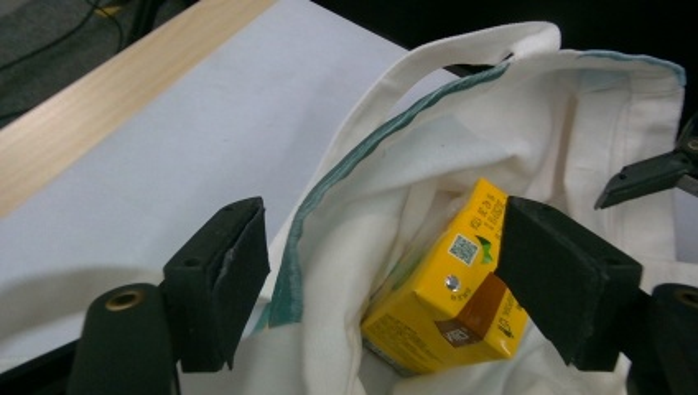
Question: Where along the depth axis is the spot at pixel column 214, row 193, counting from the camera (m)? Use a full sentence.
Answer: The camera sees the spot at pixel column 214, row 193 at a depth of 0.25 metres.

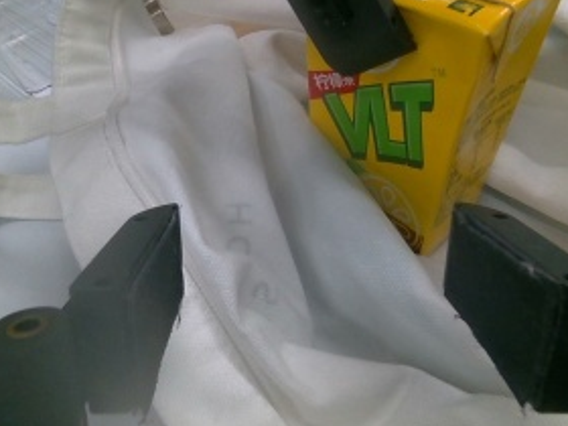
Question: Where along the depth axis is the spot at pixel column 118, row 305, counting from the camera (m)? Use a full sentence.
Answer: The camera sees the spot at pixel column 118, row 305 at a depth of 0.07 metres.

